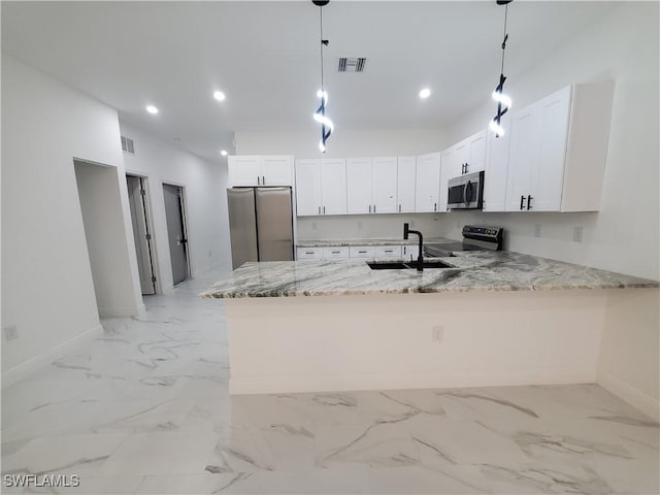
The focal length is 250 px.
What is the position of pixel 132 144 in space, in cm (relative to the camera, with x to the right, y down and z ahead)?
(-304, -158, 388)

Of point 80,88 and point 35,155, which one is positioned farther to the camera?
point 80,88

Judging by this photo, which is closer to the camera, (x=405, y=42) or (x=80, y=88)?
(x=405, y=42)

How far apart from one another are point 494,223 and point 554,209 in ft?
3.99

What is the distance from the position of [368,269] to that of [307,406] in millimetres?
1112

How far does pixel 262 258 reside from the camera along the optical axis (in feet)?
12.7

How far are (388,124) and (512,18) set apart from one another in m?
2.28

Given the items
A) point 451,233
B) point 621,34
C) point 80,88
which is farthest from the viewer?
point 451,233

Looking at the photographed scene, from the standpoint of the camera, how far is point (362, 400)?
73.6 inches

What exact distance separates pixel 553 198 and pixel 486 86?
171cm

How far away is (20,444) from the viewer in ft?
5.11

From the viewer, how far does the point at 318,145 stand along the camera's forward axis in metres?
4.40

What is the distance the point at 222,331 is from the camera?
309cm

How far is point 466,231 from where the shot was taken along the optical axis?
11.7 ft

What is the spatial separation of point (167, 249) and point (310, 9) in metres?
4.48

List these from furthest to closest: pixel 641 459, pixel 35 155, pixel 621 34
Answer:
pixel 35 155
pixel 621 34
pixel 641 459

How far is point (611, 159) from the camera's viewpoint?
1.92m

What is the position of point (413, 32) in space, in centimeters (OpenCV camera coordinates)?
(67, -174, 204)

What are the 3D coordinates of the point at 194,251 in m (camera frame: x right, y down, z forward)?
(-3.05, 0.08, 5.67)

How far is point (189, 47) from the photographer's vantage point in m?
2.17

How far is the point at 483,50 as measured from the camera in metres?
2.27

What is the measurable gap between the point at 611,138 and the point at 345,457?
9.58ft

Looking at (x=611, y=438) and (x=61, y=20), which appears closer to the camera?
(x=611, y=438)
